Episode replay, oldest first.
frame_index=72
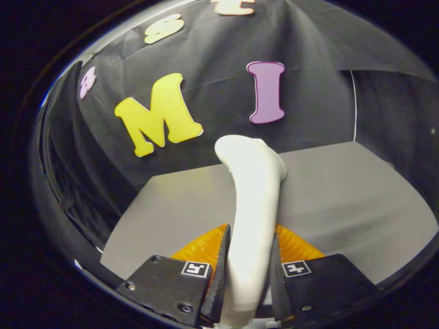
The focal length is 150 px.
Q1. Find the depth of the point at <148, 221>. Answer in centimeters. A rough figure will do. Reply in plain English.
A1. Somewhere near 22 centimetres.

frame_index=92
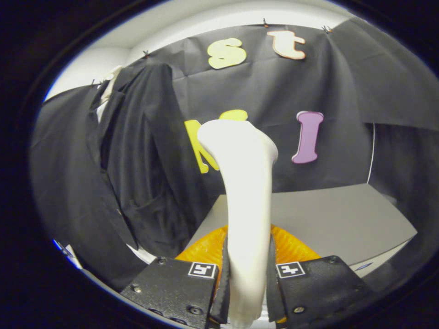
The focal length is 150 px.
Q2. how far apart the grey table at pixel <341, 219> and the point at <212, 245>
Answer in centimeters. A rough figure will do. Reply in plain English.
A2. I get 32 centimetres.

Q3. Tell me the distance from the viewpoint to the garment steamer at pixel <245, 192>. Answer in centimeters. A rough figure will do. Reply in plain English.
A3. About 11 centimetres from the camera.

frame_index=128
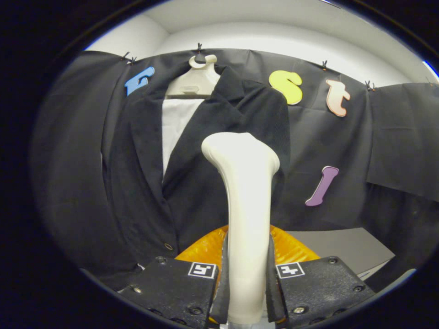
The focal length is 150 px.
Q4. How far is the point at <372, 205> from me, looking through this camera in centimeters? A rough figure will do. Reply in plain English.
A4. The camera is 51 centimetres from the point at <372, 205>.

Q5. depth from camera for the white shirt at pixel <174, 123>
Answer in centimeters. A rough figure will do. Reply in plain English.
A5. Roughly 26 centimetres.

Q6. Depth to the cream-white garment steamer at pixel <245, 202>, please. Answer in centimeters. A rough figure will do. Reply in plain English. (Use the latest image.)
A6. 11 centimetres.

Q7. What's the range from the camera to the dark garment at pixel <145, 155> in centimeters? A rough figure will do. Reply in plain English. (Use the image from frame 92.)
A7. I'd say 27 centimetres.

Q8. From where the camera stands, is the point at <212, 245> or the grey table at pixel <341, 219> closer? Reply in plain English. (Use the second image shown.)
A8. The point at <212, 245>, I think.

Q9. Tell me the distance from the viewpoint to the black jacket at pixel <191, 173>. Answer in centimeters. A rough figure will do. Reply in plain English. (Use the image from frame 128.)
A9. 26 centimetres from the camera.

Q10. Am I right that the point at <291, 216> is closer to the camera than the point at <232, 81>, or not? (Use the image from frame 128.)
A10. No

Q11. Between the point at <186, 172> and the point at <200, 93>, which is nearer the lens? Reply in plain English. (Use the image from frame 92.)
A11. The point at <186, 172> is the nearer one.

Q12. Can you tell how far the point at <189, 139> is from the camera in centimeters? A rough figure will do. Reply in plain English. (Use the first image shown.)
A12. Roughly 58 centimetres.

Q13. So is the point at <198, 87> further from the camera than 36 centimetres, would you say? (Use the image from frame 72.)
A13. Yes

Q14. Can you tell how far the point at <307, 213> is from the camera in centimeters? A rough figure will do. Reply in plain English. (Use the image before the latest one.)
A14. Estimated at 30 centimetres.

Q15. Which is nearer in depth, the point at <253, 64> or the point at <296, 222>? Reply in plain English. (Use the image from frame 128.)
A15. the point at <253, 64>

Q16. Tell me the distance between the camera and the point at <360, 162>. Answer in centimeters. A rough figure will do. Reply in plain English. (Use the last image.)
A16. About 59 centimetres from the camera.

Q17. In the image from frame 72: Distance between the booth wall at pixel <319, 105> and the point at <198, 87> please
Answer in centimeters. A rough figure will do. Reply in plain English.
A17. Roughly 47 centimetres in a straight line.

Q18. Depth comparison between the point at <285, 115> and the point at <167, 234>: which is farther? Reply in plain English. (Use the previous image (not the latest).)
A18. The point at <285, 115>, I'd say.

